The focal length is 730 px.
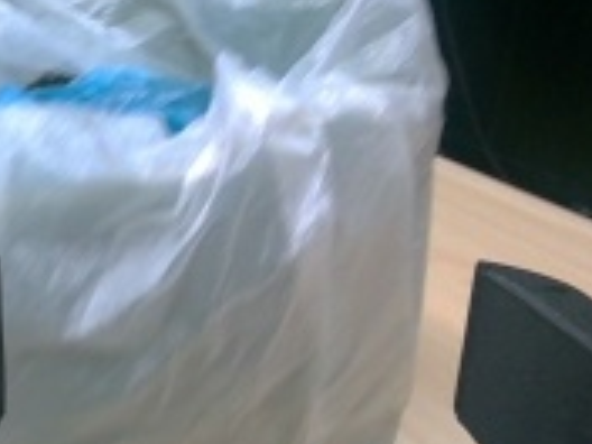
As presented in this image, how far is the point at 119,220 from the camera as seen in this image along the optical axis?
0.495 feet

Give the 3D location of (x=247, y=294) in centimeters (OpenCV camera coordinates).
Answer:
(-1.2, 1.6, 16.6)

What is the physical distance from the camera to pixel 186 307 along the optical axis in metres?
0.161

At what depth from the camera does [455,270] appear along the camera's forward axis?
471mm

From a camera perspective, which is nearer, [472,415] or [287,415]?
[472,415]

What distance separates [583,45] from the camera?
5.171 ft

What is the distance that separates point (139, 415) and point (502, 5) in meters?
1.570

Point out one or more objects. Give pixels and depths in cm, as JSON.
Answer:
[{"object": "bag", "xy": [122, 237], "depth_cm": 15.2}]

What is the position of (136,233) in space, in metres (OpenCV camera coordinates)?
(-0.034, 0.002, 0.152)

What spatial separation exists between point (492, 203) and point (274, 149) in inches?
15.86

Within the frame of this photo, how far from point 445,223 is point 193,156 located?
382 millimetres

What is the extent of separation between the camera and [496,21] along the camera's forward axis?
1617 mm

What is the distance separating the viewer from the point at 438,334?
420mm

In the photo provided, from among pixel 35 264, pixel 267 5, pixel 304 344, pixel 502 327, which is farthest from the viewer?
pixel 267 5

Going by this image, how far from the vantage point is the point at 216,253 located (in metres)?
0.160

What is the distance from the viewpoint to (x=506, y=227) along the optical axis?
514 mm

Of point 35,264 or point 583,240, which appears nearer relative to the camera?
point 35,264

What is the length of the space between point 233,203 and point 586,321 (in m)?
0.084
